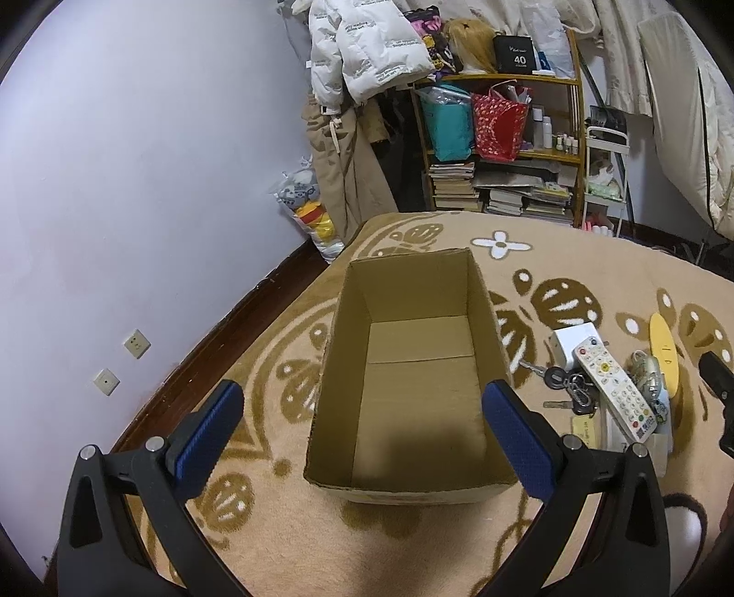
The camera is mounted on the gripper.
Hey, which is nearer the camera, the spot at (396, 100) or the spot at (513, 347)?

the spot at (513, 347)

The spot at (141, 304) vs the spot at (229, 325), which is nearer the lens?

the spot at (141, 304)

If I'm looking through this camera, how far away is the spot at (464, 187)? No need to be exact.

1082 mm

is the camera less than 600 mm away from the spot at (174, 202)

no

Tell me the distance from the camera to the spot at (475, 133). No need to be exact.

866 mm

